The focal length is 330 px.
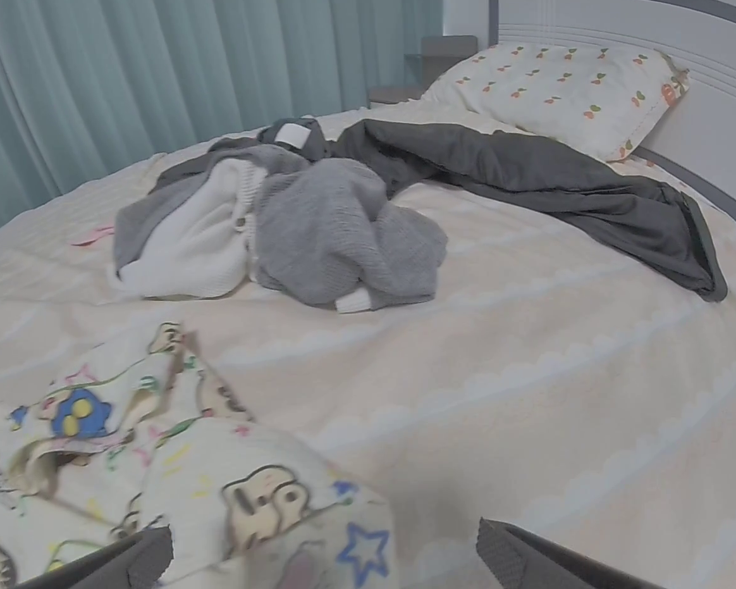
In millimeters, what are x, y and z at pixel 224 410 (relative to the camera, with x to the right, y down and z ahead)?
(-79, 63, 162)

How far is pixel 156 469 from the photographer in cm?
12.2

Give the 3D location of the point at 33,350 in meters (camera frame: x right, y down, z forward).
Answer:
(-0.329, 0.037, 0.220)

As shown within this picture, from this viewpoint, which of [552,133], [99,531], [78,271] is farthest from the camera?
[552,133]

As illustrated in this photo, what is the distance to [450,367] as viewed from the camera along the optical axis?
0.659 feet

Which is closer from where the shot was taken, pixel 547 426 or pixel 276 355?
pixel 547 426

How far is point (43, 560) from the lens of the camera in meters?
0.083

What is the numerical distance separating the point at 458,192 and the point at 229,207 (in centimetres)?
28.8

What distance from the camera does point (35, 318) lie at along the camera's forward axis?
0.256 m

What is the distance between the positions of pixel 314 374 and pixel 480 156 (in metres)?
0.346

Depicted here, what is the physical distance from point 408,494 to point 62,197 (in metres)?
1.256

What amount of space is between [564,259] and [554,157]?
6.01 inches

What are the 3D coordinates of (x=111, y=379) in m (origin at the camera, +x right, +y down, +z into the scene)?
(-0.161, 0.047, 0.162)

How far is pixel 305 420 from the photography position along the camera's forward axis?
17.1 cm

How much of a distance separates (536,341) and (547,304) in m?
0.047

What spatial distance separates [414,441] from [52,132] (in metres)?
1.480

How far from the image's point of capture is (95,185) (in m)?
0.766

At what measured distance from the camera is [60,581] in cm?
2.8

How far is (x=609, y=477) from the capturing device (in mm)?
141

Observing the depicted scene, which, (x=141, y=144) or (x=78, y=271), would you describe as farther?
(x=141, y=144)

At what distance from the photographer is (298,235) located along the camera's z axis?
233 millimetres

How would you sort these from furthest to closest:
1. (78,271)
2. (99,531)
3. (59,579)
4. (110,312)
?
(78,271) → (110,312) → (99,531) → (59,579)

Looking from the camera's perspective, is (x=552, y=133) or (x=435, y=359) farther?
(x=552, y=133)
